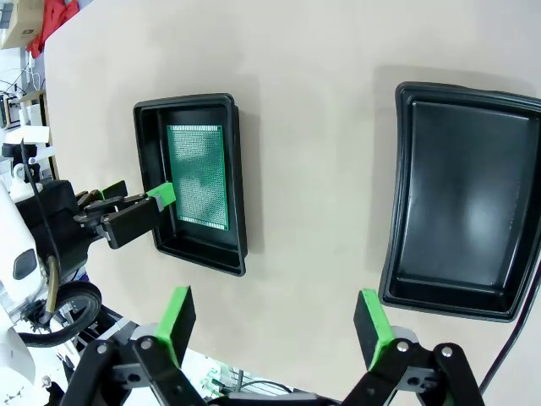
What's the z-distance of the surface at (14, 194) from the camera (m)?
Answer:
0.194 meters
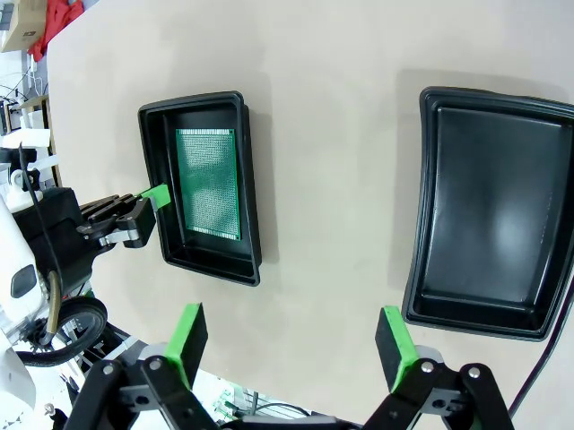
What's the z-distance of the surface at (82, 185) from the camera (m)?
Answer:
0.472 meters
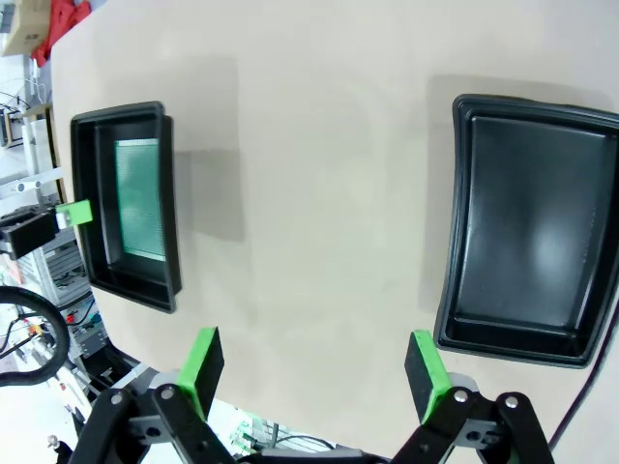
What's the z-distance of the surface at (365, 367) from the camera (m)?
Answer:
0.337 meters
